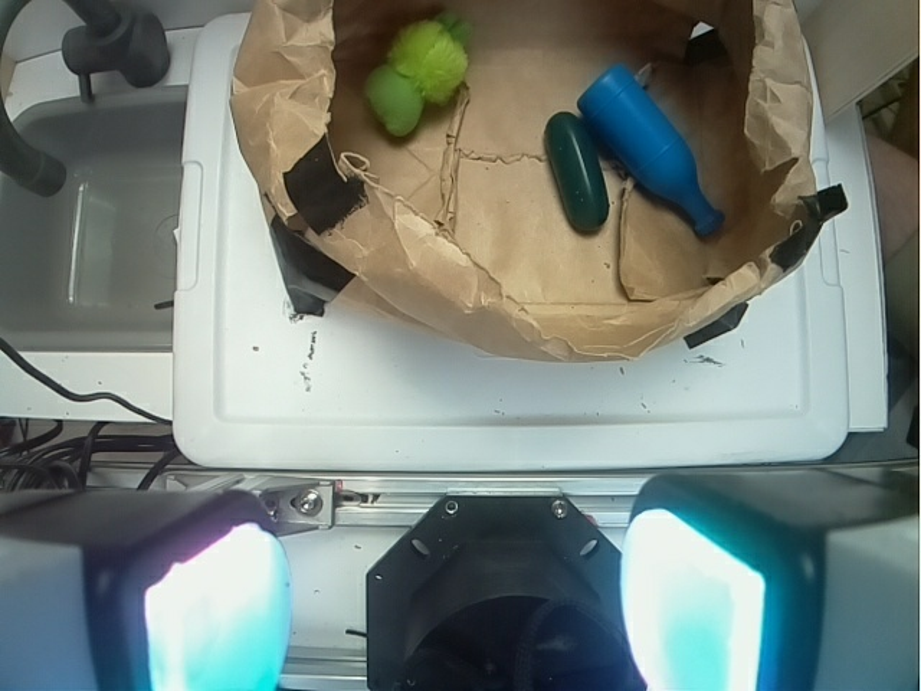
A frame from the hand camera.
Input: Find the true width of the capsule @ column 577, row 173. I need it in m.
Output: 0.027 m
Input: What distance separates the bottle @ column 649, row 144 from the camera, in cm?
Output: 25.9 cm
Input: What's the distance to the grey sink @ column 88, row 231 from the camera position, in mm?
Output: 378 mm
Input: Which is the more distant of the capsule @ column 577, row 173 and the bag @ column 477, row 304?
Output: the capsule
